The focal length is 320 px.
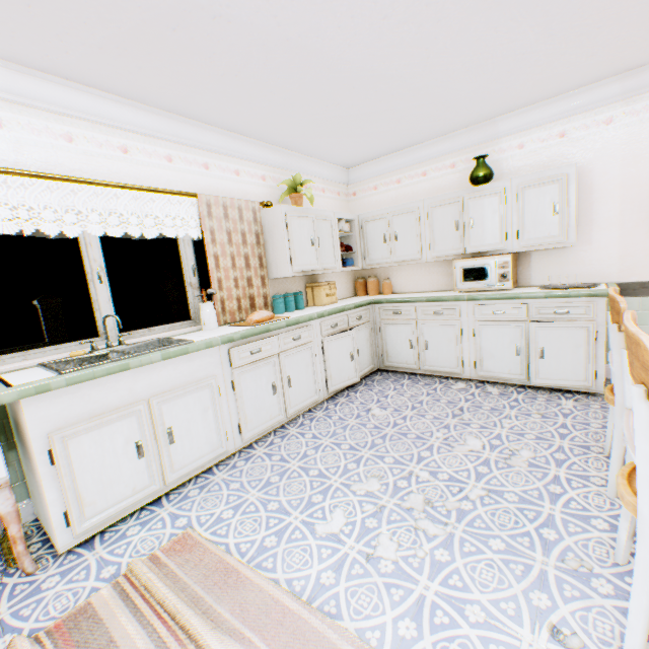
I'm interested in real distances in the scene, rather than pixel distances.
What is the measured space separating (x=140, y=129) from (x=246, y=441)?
3.02 meters

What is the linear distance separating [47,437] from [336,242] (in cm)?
372

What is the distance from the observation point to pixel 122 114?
9.17ft

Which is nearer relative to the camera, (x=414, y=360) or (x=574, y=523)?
(x=574, y=523)

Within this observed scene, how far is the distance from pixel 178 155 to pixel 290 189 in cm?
134

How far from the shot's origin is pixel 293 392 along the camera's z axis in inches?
140

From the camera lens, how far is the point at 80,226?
8.96 feet

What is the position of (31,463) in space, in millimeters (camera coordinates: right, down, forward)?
(-1826, 870, 2025)

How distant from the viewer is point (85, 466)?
6.82ft

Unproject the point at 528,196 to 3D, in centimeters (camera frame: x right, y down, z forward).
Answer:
(230, -144, 365)

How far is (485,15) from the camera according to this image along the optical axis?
2252 millimetres

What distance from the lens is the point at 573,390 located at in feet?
11.8

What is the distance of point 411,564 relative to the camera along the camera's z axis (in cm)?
172

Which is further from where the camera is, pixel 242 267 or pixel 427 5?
pixel 242 267

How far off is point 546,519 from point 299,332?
2520 millimetres

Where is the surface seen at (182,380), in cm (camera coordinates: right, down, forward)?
(-113, 45, 257)

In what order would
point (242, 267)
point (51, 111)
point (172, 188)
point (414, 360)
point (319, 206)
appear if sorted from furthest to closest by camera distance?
1. point (319, 206)
2. point (414, 360)
3. point (242, 267)
4. point (172, 188)
5. point (51, 111)

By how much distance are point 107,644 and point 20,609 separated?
2.20 ft

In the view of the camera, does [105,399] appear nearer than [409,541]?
No

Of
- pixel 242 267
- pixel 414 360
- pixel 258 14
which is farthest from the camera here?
pixel 414 360

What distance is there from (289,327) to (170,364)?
1311 millimetres

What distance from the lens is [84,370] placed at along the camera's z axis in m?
2.06

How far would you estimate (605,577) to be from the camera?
154 centimetres
